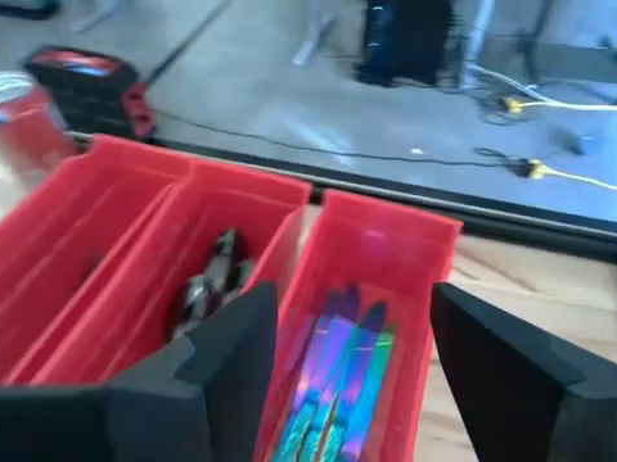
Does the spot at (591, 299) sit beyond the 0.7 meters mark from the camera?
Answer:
no
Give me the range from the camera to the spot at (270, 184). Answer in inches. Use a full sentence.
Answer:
Looking through the camera, the spot at (270, 184) is about 13.0 inches away.
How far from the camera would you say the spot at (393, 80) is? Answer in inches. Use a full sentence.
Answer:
From the viewpoint of this photo, the spot at (393, 80) is 95.5 inches away.
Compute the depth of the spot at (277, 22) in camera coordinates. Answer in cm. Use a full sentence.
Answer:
The spot at (277, 22) sits 291.4 centimeters from the camera.
